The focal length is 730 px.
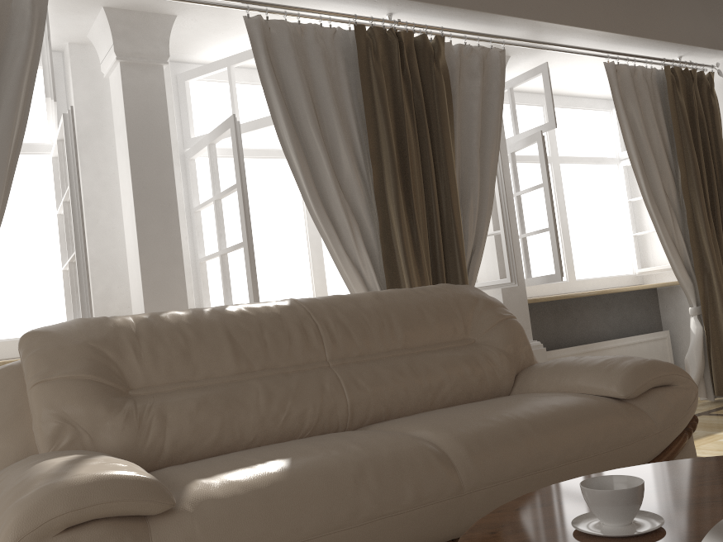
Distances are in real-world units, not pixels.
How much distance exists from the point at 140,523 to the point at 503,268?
3.22m

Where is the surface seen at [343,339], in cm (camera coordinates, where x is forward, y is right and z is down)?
(246, -6, 23)

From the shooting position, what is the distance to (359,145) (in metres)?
3.50

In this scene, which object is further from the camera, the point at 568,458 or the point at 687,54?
the point at 687,54

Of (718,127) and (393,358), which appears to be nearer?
(393,358)

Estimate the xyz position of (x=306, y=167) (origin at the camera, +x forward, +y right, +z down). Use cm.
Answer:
(334, -25, -47)

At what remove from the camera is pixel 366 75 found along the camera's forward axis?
11.5 ft

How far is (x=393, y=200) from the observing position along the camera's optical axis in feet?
11.2

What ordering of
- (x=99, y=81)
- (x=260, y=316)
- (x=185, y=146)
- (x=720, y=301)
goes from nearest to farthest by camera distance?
(x=260, y=316) → (x=99, y=81) → (x=185, y=146) → (x=720, y=301)

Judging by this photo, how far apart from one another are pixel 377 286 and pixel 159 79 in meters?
1.40

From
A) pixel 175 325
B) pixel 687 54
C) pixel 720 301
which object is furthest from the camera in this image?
pixel 687 54

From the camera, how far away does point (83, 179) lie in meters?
3.52

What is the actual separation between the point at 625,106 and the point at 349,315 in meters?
2.99

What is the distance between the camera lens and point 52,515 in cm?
137

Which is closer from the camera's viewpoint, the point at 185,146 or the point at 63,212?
the point at 63,212

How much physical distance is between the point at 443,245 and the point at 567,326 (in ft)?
6.14

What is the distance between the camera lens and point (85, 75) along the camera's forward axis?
3582 millimetres

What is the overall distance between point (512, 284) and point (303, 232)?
48.9 inches

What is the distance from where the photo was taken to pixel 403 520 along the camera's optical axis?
1.75 metres

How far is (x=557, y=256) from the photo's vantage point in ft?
14.3

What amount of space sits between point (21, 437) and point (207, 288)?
6.37ft

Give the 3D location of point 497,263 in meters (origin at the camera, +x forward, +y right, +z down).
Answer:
(4.38, 0.81, -0.05)

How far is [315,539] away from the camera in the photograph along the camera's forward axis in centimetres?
162
